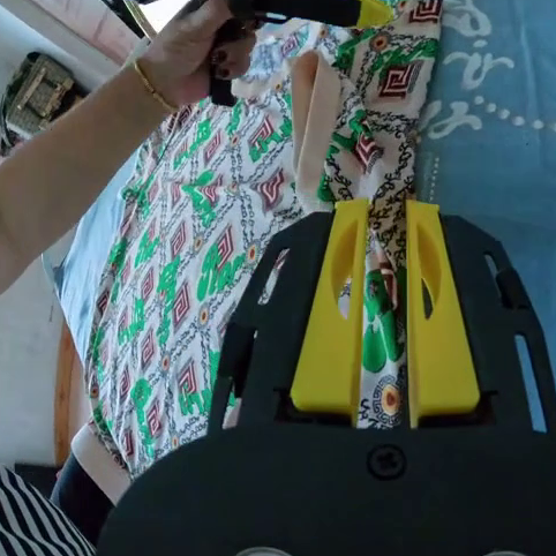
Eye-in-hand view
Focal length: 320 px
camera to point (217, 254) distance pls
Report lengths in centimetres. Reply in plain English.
Along the camera's viewing axis, point (217, 254) is 36 cm out.
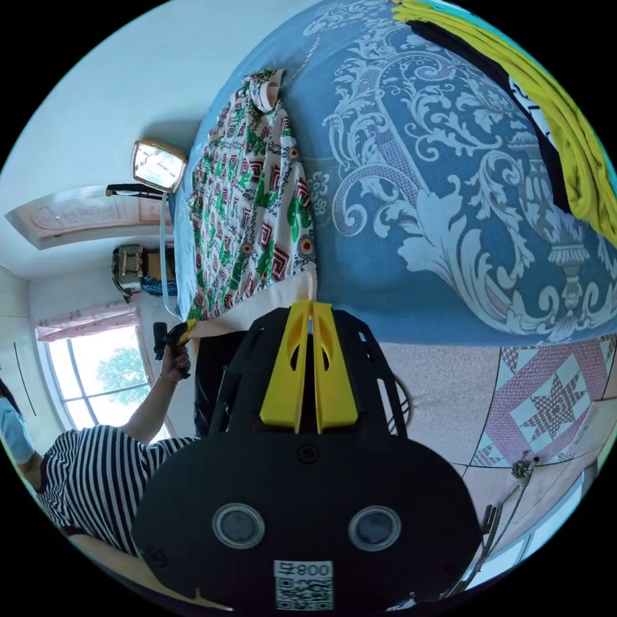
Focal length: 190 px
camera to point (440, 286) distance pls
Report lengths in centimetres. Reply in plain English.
Along the camera's viewing axis, point (440, 286) is 13 cm out.
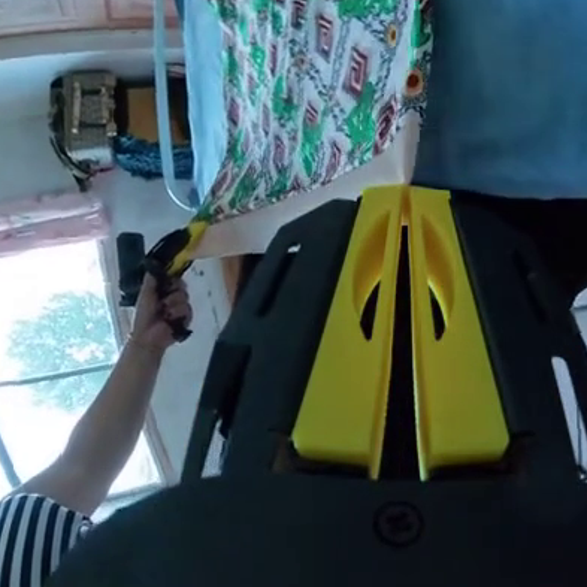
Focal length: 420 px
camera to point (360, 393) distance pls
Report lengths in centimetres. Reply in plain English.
Along the camera's viewing axis, point (360, 393) is 7 cm out.
